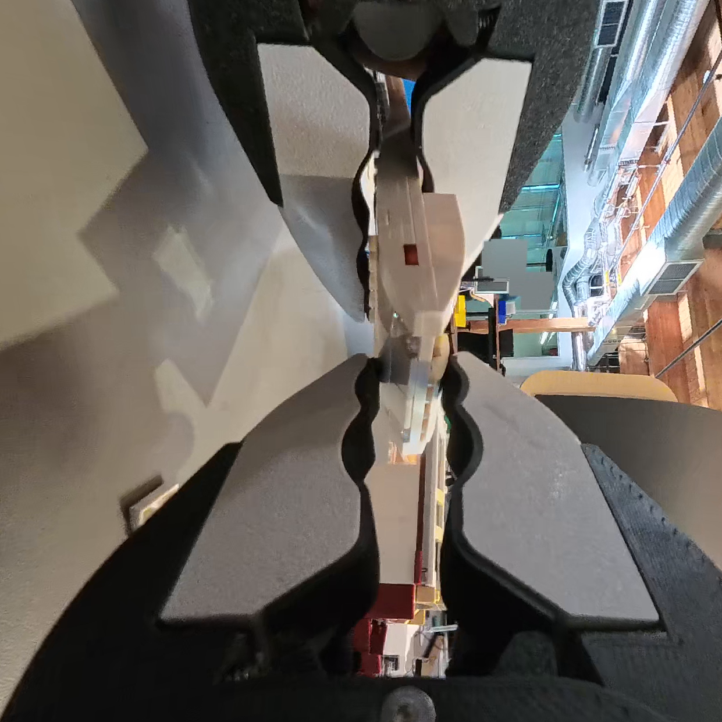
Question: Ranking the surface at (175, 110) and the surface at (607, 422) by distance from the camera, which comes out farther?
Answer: The surface at (607, 422)

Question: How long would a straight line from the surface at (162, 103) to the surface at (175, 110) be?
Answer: 0.2 inches

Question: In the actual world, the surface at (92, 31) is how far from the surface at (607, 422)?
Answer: 25.1 inches

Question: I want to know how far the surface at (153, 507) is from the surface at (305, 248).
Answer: 3.5 inches

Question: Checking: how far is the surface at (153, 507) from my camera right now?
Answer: 5.4 inches

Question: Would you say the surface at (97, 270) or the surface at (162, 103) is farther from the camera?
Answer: The surface at (162, 103)

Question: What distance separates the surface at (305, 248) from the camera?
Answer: 6.2 inches

